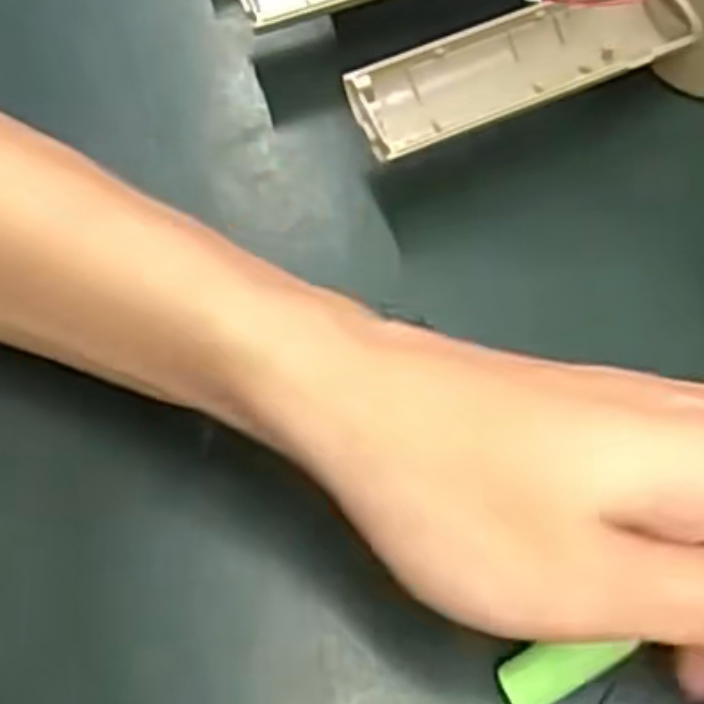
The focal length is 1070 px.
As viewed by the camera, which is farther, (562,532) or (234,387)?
(234,387)

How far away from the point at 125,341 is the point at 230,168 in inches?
4.62

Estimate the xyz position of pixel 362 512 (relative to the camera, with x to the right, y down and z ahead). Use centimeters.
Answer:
(0.2, 3.1, 21.3)

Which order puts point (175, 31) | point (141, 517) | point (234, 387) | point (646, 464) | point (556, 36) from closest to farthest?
1. point (646, 464)
2. point (234, 387)
3. point (141, 517)
4. point (556, 36)
5. point (175, 31)

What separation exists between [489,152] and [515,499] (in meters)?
0.188

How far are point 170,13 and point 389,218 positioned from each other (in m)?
0.116

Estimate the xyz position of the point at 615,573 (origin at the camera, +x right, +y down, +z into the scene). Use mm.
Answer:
(49, 40, 198)

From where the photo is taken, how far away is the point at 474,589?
0.677 ft

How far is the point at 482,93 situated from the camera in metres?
0.325

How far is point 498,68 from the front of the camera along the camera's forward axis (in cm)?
32.8

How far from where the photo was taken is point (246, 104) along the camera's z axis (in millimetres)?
358

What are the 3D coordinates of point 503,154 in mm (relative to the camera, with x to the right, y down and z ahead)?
(52, -67, 359)

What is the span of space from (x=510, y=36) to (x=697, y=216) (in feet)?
0.267

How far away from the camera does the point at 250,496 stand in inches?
11.84

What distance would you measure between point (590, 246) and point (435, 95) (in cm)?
6.7

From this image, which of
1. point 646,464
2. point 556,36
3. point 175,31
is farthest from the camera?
point 175,31

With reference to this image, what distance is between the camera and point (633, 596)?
0.199 meters

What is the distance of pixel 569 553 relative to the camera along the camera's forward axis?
19.7 centimetres

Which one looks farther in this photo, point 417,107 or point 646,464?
point 417,107

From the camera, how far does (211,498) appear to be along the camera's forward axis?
301mm

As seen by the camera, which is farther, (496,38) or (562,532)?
(496,38)

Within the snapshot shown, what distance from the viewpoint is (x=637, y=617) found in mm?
201
